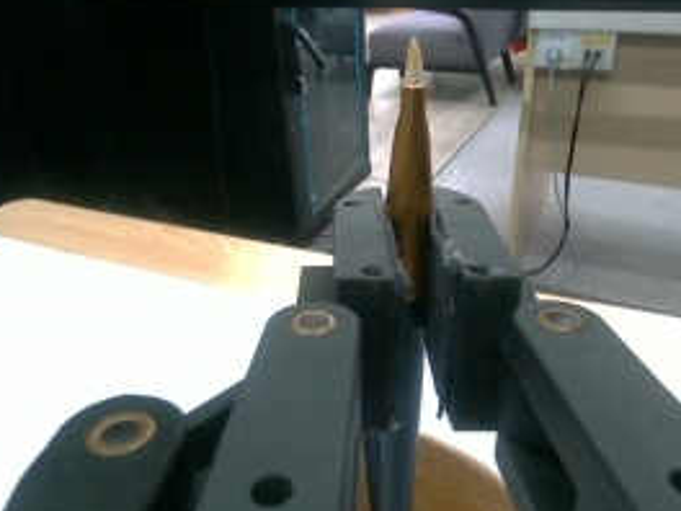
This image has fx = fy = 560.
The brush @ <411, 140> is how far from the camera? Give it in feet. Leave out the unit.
0.3
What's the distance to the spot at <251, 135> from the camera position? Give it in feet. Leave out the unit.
4.8
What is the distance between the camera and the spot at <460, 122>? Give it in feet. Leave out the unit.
9.6
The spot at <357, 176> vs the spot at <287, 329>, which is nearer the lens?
spot at <287, 329>
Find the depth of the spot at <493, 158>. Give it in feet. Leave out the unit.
8.0
